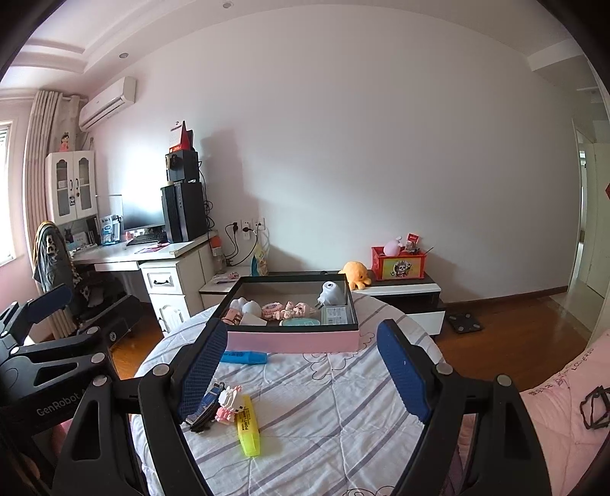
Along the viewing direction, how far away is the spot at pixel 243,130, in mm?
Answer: 1411 mm
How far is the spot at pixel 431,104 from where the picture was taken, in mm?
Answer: 1209 mm
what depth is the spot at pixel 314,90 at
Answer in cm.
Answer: 128.5 cm
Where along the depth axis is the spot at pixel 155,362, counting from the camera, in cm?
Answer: 36.0 cm
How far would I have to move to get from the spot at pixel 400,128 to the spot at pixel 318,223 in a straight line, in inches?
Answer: 35.2 in
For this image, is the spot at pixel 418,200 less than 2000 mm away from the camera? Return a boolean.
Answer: true
